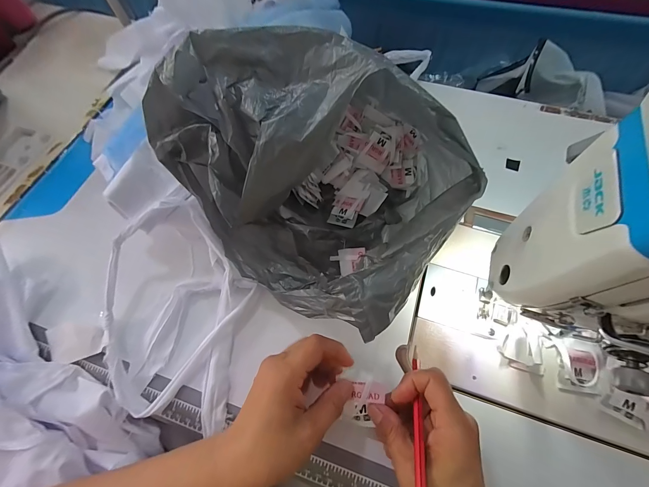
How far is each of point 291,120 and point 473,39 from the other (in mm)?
683

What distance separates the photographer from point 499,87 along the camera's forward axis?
61.9 centimetres

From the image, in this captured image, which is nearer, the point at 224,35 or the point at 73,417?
the point at 224,35

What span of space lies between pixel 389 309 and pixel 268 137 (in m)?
0.141

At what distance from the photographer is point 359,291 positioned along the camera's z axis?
0.199 metres

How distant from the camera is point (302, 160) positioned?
0.190m

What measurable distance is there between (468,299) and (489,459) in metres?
0.143

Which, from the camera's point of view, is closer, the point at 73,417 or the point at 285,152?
the point at 285,152

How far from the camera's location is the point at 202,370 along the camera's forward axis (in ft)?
0.931

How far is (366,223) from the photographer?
0.307 m

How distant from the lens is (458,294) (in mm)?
315

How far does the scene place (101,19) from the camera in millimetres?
532

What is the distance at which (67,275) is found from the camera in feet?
1.071

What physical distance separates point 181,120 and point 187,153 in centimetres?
2.6

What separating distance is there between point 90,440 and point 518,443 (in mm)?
400

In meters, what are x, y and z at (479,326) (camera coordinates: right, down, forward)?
(0.160, 0.086, 0.300)

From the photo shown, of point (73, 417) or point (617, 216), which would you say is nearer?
point (617, 216)

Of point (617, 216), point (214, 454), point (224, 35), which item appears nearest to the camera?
point (617, 216)

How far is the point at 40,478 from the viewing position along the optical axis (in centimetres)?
25.0

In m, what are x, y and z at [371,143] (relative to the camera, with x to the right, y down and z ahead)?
(0.057, -0.121, 0.351)

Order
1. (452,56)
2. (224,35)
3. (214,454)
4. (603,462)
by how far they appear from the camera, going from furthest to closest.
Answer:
1. (452,56)
2. (603,462)
3. (214,454)
4. (224,35)

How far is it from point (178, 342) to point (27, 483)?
0.156 m

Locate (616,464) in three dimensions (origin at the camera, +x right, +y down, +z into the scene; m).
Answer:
(0.250, 0.189, 0.247)
